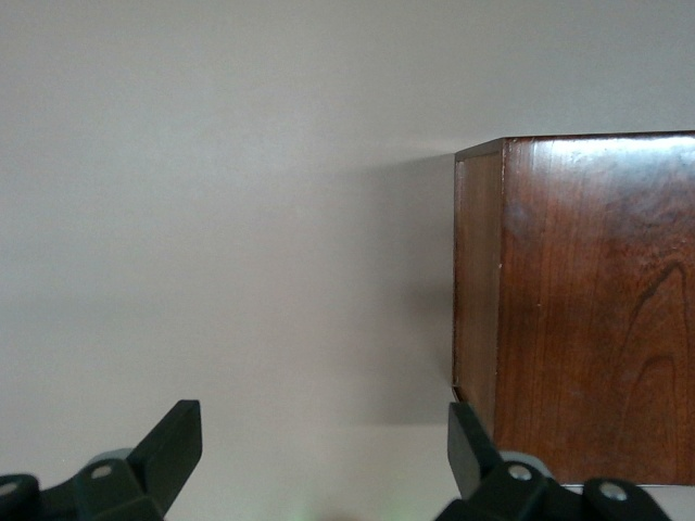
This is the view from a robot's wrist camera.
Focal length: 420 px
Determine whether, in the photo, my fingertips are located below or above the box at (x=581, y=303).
Below.

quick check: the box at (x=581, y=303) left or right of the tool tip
Right.

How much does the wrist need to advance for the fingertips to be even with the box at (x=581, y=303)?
Roughly 22.2 cm.

